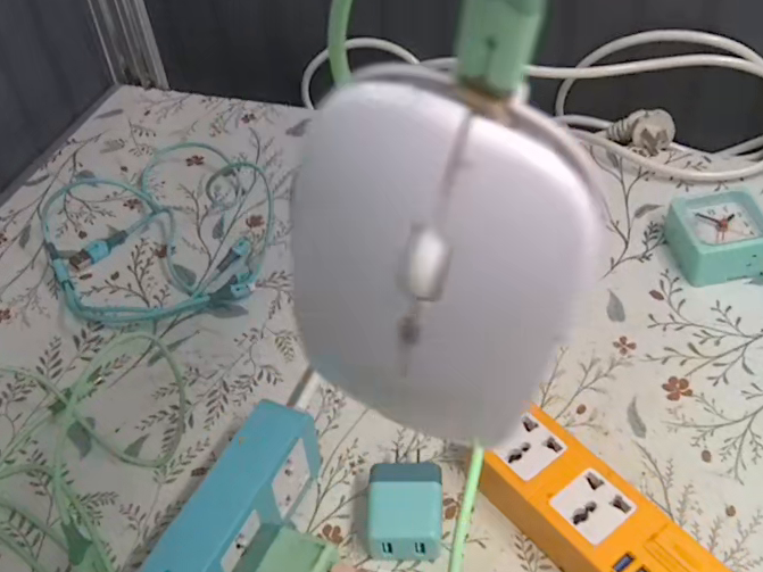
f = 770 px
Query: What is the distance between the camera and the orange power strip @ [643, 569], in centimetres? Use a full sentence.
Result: In this image, the depth of the orange power strip @ [643, 569] is roughly 38.1 centimetres.
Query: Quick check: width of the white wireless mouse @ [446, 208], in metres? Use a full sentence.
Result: To grasp the white wireless mouse @ [446, 208], the gripper must open about 0.048 metres.
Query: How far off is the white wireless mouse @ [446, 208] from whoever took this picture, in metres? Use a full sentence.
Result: Seen from the camera, the white wireless mouse @ [446, 208] lies at a depth of 0.111 metres.
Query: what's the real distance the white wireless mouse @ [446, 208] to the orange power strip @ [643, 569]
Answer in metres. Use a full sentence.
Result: distance from the white wireless mouse @ [446, 208] to the orange power strip @ [643, 569] is roughly 0.311 metres
